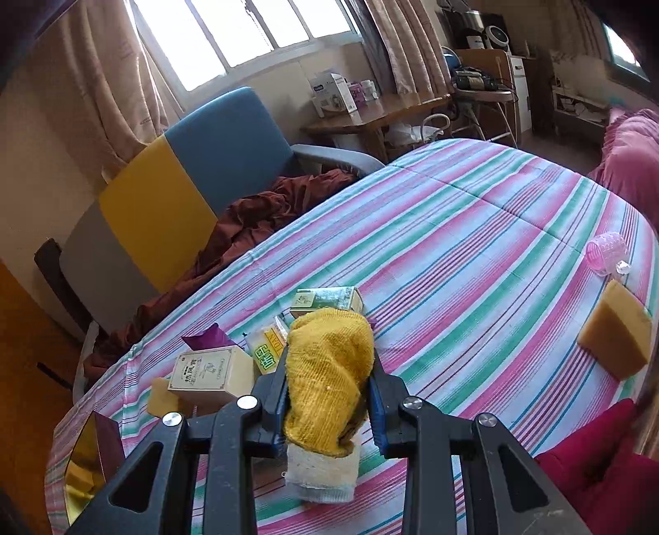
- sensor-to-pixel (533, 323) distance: 0.175 meters
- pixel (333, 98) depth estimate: 0.896 meters
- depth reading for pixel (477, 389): 0.166 meters
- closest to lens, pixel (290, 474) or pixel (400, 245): pixel (290, 474)
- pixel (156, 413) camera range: 0.227 meters
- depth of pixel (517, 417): 0.135 meters
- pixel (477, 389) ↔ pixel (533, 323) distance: 0.084 meters
